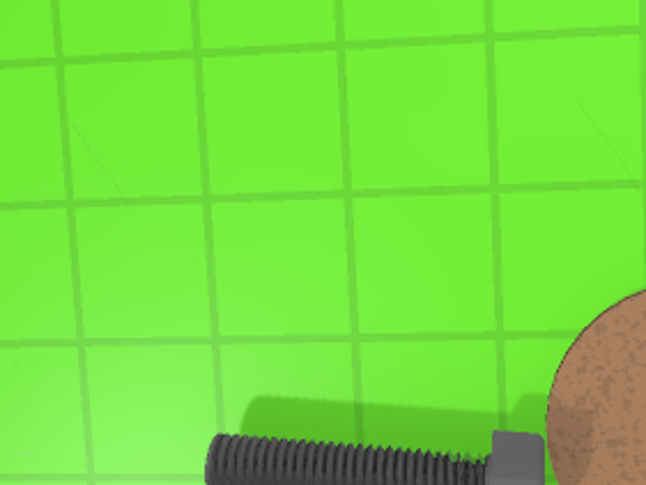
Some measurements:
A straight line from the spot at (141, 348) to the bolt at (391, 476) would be 9.9 centimeters long.
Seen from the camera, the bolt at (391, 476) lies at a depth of 27.2 centimeters.
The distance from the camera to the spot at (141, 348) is 30.8 centimeters.
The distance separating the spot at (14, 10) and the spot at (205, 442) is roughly 16.2 centimeters.
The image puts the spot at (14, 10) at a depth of 30.4 centimeters.
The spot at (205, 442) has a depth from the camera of 30.7 centimeters.
